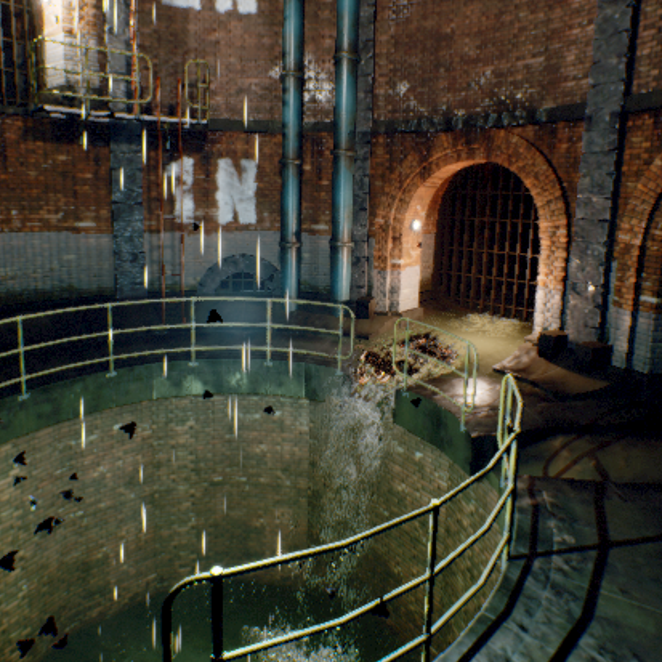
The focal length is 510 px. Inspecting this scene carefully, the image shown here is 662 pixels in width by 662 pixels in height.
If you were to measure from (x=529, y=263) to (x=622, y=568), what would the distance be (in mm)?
9527

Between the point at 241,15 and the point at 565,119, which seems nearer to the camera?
the point at 565,119

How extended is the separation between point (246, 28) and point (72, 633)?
1321 centimetres

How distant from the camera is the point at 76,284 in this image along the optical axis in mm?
11783

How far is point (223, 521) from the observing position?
11329mm

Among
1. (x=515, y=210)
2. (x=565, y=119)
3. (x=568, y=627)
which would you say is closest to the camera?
(x=568, y=627)

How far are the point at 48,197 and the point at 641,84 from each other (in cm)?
1171

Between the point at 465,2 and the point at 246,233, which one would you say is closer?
the point at 465,2

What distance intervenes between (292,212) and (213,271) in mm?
2515

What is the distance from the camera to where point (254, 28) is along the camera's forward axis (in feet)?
37.8

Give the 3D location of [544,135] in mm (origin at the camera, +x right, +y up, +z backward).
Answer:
(4157, 3837, -9593)

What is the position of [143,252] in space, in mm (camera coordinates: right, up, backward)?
(-4500, 1938, -12191)

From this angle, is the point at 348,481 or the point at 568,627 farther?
the point at 348,481

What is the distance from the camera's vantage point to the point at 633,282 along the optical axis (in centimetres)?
844

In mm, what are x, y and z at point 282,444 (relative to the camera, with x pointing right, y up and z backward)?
(-979, -2251, -10817)

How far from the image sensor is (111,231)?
11896mm

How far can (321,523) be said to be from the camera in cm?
1103

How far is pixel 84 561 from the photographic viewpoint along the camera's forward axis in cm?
1017

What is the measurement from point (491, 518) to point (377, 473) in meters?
6.01

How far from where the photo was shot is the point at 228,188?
492 inches

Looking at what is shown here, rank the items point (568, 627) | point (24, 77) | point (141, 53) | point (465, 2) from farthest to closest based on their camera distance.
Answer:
point (24, 77)
point (141, 53)
point (465, 2)
point (568, 627)

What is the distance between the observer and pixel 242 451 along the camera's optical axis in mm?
10957

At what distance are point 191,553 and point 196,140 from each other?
30.4 feet
